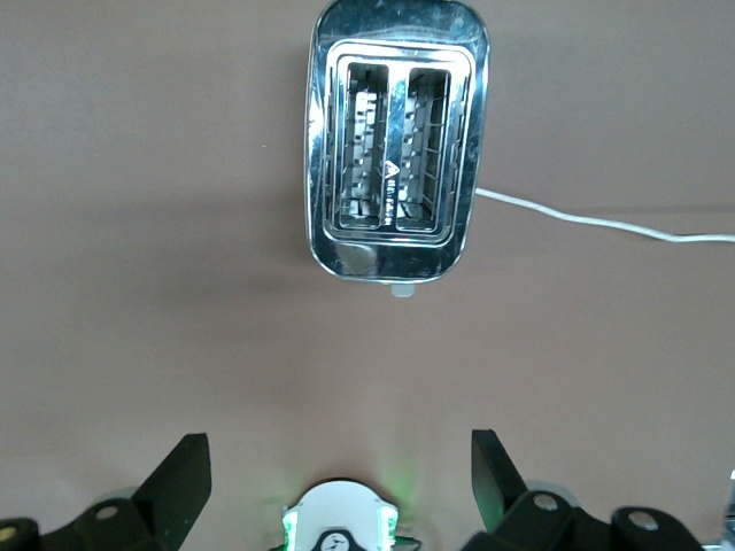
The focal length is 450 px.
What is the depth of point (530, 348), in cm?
65.2
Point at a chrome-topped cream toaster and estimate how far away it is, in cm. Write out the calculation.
Position in the image: (394, 138)
Endpoints: (304, 134), (481, 146)
Apparent span = √((481 − 304)² + (146 − 134)²) = 177 px
Actual span ≈ 15.3 cm
Depth = focal length × actual span ÷ apparent span = 450 × 15.3 ÷ 177 = 38.9 cm
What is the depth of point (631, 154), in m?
0.566
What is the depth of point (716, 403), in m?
0.695
